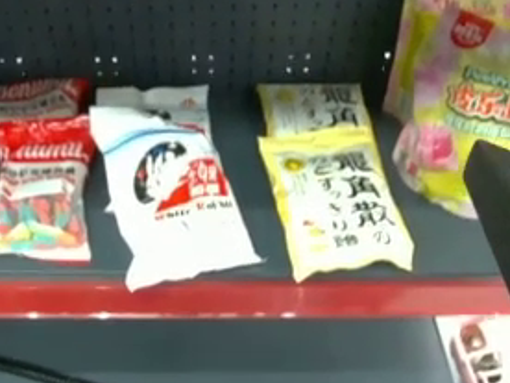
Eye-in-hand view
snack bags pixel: 163,184
